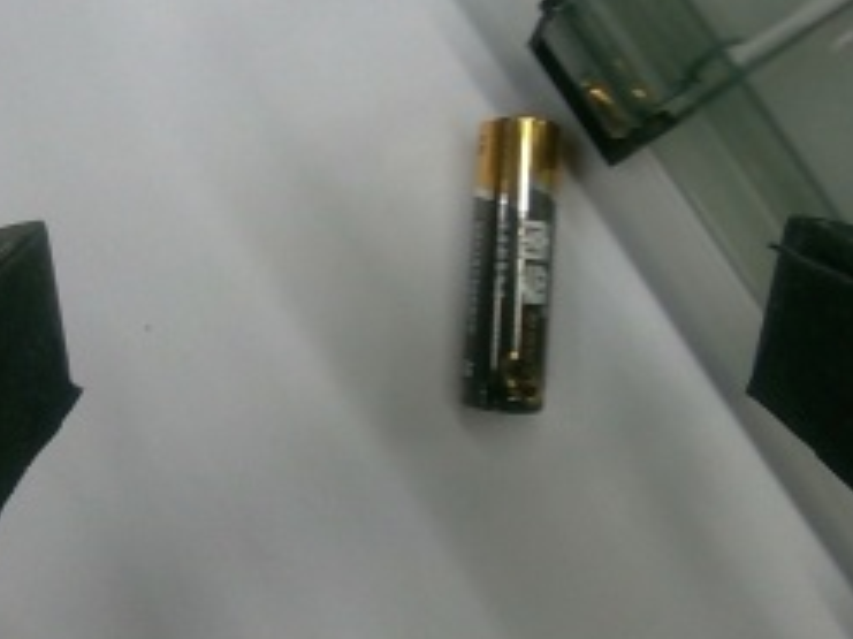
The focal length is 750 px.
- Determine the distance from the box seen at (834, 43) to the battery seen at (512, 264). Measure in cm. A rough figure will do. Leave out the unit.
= 7
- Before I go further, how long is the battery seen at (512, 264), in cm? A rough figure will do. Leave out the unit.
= 5
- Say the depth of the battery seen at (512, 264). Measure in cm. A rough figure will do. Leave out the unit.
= 12
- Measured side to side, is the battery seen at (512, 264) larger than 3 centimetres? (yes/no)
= no
